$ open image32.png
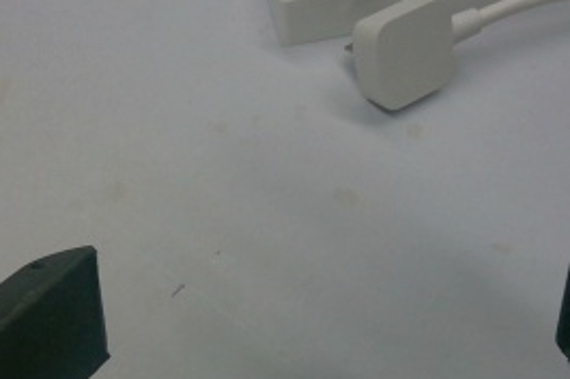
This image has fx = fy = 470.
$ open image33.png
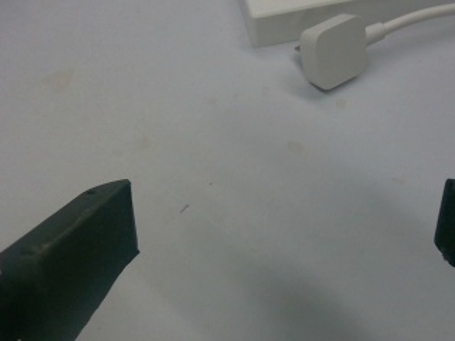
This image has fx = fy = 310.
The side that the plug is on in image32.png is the right.
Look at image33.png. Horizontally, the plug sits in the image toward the right.
